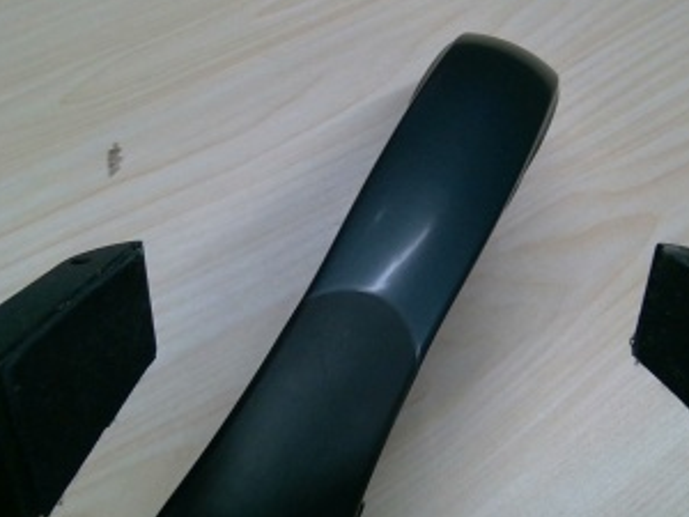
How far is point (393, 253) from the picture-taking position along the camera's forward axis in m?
0.111

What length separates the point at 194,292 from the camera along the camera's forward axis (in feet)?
0.656

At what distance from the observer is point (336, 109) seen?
230 millimetres

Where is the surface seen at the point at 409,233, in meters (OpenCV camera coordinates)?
(0.015, -0.006, 0.113)

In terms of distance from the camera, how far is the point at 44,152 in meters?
0.219

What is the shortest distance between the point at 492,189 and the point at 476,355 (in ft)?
0.295

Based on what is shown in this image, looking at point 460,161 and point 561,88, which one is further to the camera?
point 561,88

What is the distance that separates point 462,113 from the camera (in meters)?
0.129

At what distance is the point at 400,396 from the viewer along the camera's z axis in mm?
101

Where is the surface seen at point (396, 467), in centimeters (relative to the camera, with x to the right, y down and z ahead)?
(1.9, 7.5, 17.7)

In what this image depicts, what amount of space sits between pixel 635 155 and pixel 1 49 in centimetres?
29.9

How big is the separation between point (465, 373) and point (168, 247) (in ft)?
0.422

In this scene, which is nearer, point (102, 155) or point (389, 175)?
point (389, 175)

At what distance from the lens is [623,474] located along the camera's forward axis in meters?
0.177

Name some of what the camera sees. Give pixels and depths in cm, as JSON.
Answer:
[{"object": "stapler", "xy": [428, 214], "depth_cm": 11.5}]

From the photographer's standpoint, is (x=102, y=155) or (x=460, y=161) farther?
(x=102, y=155)

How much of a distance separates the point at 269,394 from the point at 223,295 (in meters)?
0.105

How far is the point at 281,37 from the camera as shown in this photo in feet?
0.799
